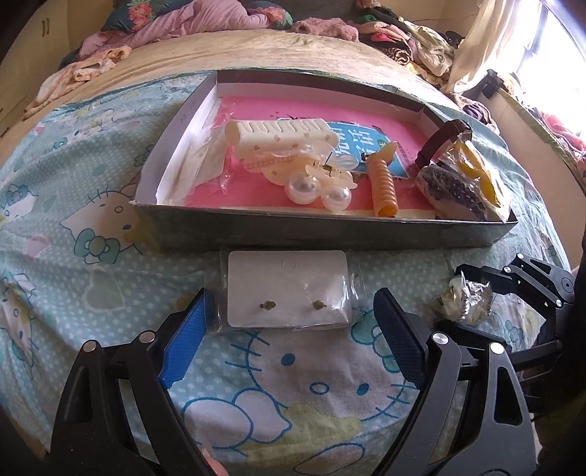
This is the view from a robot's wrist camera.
Is the white earring card narrower than 5 cm or not?

Yep

If the cream hair clip were slid to the dark cardboard tray at column 293, row 232, which way would it move in the image, down or up?

Down

If the white earring card were slid to the cream hair clip, which way would it move in the image, down or up?

Up

